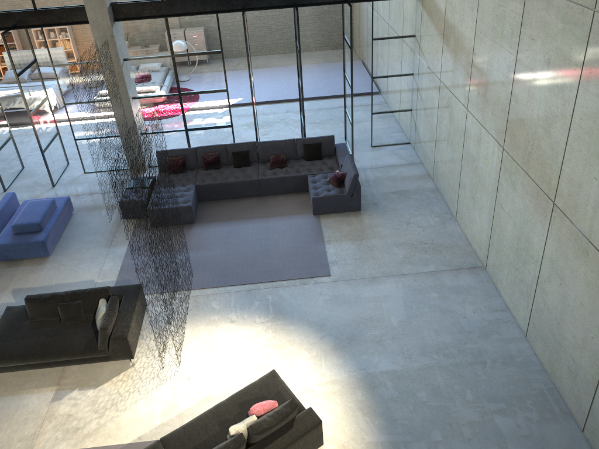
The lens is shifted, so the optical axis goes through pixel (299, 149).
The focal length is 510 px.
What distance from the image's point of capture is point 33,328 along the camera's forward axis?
736 cm

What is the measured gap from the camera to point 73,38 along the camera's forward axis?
10.6 metres

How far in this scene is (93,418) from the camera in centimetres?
650

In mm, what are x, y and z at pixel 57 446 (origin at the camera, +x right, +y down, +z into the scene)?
(-2926, 3591, 6194)

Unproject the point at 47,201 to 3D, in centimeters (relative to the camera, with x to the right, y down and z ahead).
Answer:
(-491, 101, 1000)

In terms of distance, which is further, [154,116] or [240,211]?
[154,116]

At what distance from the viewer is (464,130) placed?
8817 millimetres

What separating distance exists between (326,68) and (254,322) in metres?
11.1

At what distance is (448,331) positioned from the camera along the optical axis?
24.2ft

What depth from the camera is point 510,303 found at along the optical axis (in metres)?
7.60

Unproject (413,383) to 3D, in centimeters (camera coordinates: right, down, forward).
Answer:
(149, 304, 667)

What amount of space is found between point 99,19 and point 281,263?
6014 mm

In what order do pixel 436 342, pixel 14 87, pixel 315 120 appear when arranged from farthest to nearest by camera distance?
pixel 14 87
pixel 315 120
pixel 436 342

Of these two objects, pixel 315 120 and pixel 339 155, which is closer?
pixel 339 155

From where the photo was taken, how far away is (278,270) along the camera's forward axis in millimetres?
8715

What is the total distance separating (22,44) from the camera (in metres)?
10.7

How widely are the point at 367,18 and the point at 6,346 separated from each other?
1302 centimetres

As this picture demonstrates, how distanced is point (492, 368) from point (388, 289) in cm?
192

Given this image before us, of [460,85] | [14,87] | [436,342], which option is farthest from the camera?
[14,87]

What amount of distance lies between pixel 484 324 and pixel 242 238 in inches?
173

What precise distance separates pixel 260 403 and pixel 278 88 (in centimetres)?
1120

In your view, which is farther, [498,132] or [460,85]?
[460,85]

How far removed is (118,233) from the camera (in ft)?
32.6
